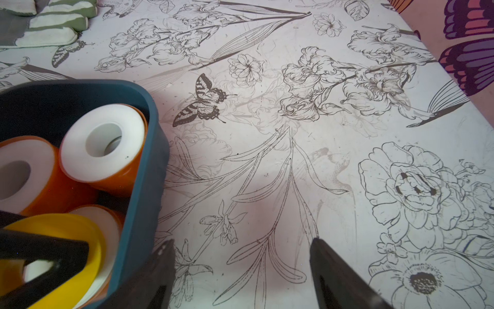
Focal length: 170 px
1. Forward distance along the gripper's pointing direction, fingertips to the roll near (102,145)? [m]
0.080 m.
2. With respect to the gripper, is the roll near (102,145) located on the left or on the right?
Left.
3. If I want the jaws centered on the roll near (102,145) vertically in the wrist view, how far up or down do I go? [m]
0.022 m up.
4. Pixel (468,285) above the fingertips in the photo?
No.
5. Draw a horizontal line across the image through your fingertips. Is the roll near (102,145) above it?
Yes.
